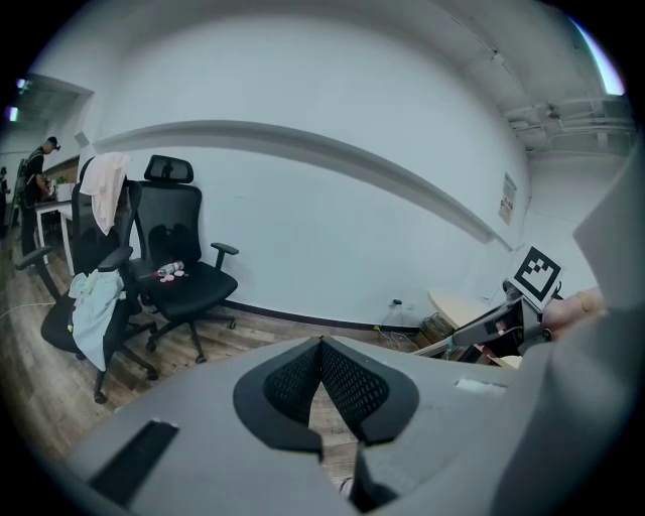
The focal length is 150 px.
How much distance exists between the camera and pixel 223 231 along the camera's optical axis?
1066mm

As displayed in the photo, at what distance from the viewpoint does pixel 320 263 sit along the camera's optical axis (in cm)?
122.5

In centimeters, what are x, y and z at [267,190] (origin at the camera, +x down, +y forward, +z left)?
(-49.9, 100.4, 38.5)

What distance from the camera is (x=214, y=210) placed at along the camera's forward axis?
1.003m

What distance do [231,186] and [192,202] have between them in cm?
31.8

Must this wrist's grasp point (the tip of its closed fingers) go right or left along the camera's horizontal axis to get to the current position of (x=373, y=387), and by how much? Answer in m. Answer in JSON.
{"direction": "right", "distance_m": 0.017}

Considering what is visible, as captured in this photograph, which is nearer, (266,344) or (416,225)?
(266,344)

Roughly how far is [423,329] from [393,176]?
168.0 cm

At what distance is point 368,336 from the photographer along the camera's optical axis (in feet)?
4.705

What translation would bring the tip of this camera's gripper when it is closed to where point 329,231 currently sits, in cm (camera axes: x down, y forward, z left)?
(-27.4, 103.1, -5.2)

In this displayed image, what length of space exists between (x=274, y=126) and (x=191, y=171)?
66.4cm

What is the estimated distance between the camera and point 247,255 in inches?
45.28

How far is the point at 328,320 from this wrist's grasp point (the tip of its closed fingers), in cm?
142.3

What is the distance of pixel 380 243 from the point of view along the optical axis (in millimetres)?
1209

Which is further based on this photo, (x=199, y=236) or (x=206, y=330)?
(x=199, y=236)

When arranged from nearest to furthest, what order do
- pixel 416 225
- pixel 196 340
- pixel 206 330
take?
pixel 196 340 < pixel 206 330 < pixel 416 225

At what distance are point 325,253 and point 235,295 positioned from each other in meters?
0.899

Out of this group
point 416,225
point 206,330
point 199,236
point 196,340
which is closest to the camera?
point 196,340

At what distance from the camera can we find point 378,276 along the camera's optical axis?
1315mm

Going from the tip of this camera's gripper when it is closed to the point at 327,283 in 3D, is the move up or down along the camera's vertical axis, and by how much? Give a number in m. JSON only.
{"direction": "down", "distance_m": 0.149}

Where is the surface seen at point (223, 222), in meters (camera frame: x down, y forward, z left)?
(-0.296, 1.043, 0.759)

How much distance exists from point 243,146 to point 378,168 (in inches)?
39.77

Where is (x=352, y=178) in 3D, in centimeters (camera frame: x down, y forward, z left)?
(-59.7, 102.3, -22.7)

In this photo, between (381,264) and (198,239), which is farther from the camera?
(381,264)

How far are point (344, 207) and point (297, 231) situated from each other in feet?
1.284

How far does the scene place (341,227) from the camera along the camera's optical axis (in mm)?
1138

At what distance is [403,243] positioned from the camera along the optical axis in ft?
4.027
